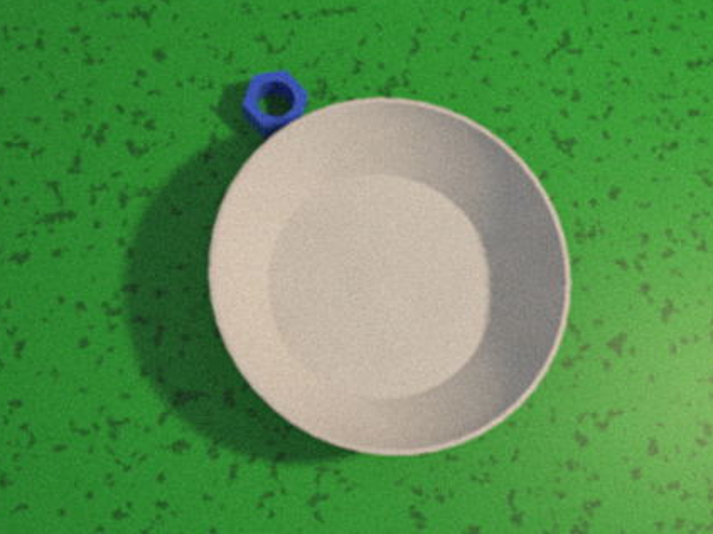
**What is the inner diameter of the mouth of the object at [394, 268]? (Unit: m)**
0.107 meters

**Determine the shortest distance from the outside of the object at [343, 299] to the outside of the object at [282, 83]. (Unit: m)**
0.015 meters

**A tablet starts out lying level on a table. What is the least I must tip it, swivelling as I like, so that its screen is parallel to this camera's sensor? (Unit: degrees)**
15 degrees

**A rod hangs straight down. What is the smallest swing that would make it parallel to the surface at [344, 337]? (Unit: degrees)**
90 degrees

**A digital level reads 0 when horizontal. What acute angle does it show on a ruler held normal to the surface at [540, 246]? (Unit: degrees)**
35 degrees

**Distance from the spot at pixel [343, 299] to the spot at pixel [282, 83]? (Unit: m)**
0.076 meters

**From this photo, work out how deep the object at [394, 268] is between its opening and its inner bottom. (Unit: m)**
0.022 meters

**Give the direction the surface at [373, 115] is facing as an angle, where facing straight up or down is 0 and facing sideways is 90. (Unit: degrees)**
59 degrees

